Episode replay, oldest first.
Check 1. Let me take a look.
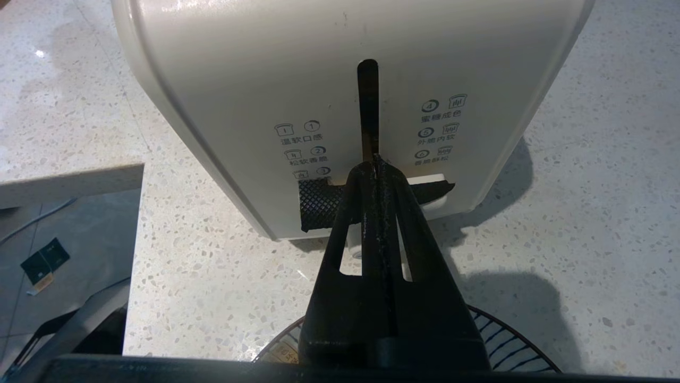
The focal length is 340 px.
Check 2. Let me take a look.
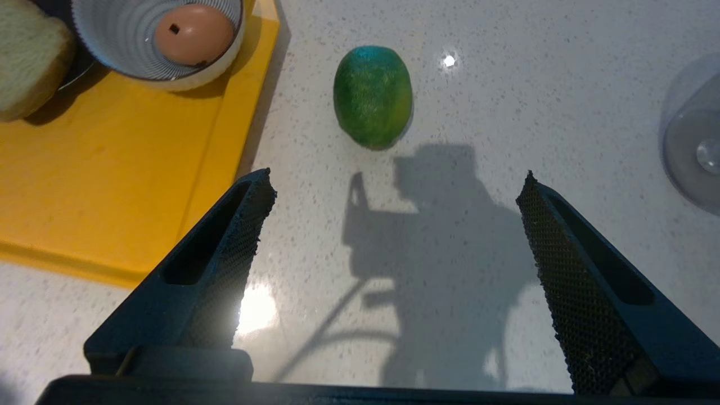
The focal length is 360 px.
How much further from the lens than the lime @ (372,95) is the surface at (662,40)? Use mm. 99
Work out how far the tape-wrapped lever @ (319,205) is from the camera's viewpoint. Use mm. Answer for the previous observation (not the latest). 136
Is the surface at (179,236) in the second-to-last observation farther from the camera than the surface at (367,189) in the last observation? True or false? False.
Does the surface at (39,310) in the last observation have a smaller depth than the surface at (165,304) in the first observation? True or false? False.
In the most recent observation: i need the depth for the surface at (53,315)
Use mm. 286
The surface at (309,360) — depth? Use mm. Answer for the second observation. 302
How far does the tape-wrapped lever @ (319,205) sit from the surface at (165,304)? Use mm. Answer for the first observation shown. 146
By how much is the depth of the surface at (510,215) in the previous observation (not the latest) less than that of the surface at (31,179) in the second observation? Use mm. 74
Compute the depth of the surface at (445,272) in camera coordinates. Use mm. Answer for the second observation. 322
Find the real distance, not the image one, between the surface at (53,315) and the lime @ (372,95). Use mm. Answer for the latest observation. 304
